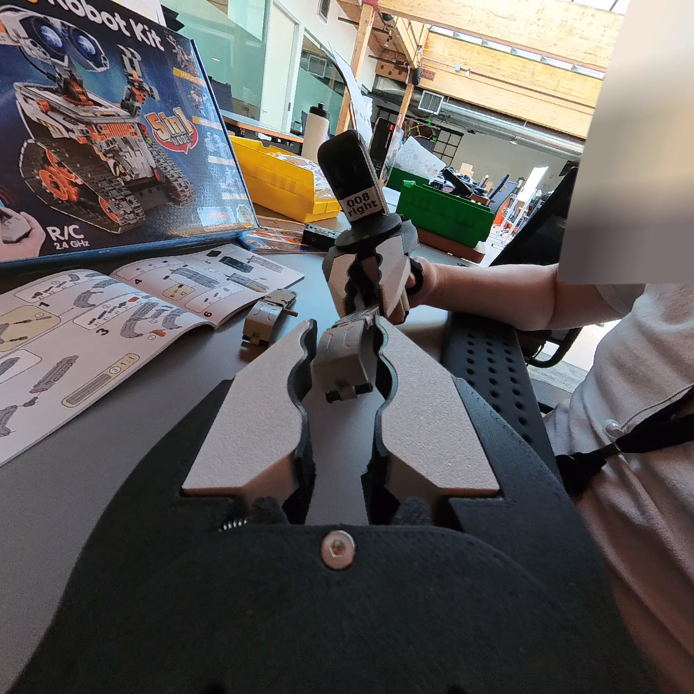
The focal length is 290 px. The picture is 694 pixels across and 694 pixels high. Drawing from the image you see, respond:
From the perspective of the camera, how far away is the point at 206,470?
6.7 cm

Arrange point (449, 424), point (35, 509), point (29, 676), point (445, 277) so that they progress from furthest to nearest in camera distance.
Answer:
1. point (445, 277)
2. point (35, 509)
3. point (449, 424)
4. point (29, 676)

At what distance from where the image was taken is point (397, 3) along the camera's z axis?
4553mm

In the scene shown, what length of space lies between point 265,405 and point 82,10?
1.376ft

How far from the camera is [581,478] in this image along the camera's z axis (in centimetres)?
24.8

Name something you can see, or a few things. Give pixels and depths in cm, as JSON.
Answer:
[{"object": "open instruction booklet", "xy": [112, 319], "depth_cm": 21.9}, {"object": "grey hinged panel assembly", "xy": [339, 360], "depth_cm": 13.4}, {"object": "green bin", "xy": [443, 214], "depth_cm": 85.4}, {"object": "blue kit box", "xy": [105, 124], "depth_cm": 26.7}, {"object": "dark grey table", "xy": [145, 423], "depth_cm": 17.8}]

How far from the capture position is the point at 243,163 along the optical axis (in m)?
0.620

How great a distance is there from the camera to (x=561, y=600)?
47 millimetres

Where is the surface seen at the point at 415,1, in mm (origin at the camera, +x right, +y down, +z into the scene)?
(1058, -5301, 4474)

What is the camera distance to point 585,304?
376mm

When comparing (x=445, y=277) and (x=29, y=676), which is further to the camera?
(x=445, y=277)

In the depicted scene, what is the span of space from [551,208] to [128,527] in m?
1.131

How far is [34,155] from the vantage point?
22.5 centimetres

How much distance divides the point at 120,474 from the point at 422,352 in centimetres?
16.5

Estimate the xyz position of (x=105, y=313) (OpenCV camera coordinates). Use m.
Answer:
(-0.183, -0.025, 0.220)

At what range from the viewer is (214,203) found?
359 millimetres

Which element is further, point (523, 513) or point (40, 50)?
point (40, 50)

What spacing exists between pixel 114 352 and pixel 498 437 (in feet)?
0.774
